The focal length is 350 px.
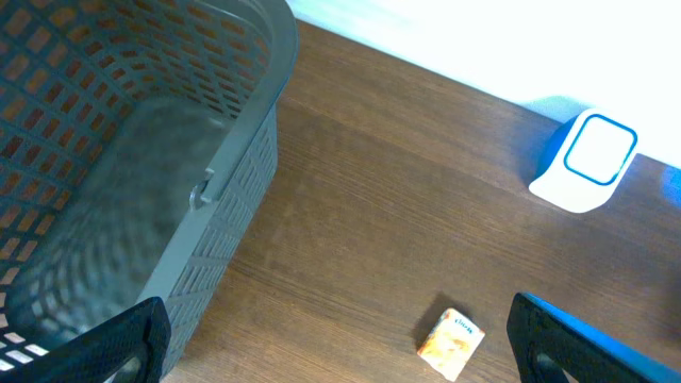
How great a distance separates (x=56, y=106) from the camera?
395 mm

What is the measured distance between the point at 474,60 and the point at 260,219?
409 millimetres

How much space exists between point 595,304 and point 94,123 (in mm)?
744

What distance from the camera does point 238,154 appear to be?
24.0cm

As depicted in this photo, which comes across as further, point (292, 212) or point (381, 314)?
point (292, 212)

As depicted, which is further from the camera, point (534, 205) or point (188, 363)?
point (534, 205)

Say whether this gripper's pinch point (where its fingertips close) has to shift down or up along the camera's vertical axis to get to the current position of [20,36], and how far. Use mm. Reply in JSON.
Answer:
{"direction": "up", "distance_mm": 183}

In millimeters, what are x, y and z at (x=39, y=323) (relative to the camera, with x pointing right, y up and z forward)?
(-384, -167, 437)

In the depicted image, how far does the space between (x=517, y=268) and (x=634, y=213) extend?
0.708ft

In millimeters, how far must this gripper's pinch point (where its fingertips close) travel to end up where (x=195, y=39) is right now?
364

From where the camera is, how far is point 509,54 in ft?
1.63

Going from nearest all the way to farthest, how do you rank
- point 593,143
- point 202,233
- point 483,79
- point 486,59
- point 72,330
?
point 202,233 < point 72,330 < point 593,143 < point 486,59 < point 483,79

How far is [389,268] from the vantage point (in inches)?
19.61

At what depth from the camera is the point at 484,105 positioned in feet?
1.88

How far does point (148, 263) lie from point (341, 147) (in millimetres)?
319

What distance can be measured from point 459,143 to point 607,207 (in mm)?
249

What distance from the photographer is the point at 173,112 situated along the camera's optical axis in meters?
0.52

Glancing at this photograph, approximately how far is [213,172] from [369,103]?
0.38m

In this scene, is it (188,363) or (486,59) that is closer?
(188,363)

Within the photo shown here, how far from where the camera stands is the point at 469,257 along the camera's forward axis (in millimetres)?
506

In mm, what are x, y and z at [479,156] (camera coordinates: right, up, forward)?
(220, 58, 548)

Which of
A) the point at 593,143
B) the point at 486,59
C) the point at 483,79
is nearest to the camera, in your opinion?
the point at 593,143

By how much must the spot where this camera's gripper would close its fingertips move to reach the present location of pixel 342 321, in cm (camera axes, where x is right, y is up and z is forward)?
(0.3, -14.4, 38.2)

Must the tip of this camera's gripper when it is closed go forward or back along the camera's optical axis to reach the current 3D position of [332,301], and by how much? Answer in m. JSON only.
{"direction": "forward", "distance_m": 0.388}

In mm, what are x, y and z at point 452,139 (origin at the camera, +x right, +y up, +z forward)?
(180, 85, 554)

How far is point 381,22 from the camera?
0.55m

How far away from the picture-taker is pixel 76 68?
39.6 cm
